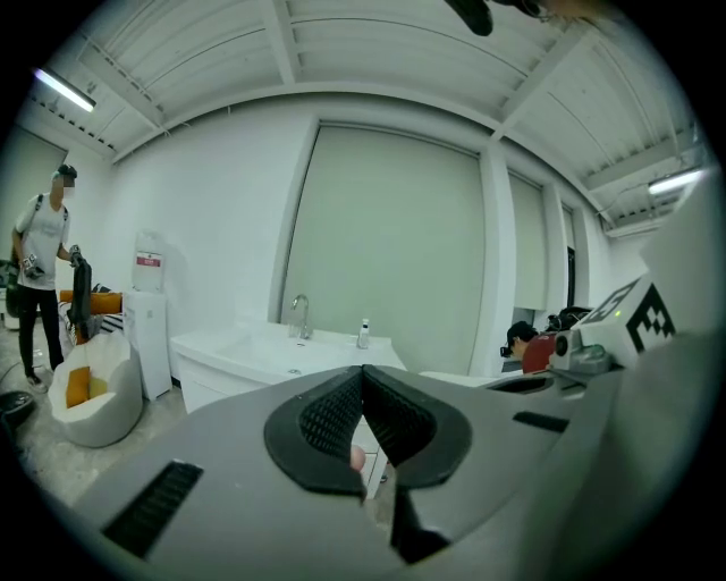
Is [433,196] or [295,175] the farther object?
[433,196]

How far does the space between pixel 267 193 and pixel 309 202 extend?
30.8 centimetres

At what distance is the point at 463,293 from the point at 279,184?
1581 mm

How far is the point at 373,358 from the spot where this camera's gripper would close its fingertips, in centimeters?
76.8

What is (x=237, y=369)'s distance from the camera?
502mm

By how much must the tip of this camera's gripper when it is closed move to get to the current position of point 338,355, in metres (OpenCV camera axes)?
(-0.136, 0.313, 0.774)

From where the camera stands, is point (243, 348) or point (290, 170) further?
point (290, 170)

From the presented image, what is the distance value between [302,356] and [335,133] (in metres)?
1.775

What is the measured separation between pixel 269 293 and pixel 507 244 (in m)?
1.805

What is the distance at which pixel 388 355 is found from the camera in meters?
0.836

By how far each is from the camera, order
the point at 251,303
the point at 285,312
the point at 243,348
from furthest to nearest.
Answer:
the point at 285,312, the point at 251,303, the point at 243,348

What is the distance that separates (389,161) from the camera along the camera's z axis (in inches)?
48.08

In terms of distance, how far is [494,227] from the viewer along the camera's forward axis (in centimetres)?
117.7

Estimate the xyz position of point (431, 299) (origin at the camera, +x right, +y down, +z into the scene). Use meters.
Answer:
(0.517, 0.081, 1.222)

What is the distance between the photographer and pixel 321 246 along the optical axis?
1.172 m

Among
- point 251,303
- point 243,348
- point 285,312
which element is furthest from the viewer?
point 285,312

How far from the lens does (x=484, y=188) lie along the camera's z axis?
126.0 cm

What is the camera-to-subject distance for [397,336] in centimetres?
120.0

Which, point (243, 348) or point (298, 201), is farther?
point (298, 201)

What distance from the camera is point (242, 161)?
0.985m

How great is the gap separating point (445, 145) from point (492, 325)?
5.440 ft

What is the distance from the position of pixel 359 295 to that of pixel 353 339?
1.069 ft

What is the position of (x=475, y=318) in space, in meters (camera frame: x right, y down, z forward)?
(0.937, 0.249, 1.251)

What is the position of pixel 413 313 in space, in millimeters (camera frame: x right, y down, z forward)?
(373, 187, 1211)

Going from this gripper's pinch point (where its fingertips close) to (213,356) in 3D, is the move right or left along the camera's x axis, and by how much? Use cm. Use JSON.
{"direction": "left", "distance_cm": 56.2}

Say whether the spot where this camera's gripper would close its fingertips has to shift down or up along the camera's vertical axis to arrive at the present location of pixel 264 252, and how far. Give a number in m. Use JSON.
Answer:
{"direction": "up", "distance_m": 0.281}

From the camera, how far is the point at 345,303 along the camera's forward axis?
3.862 feet
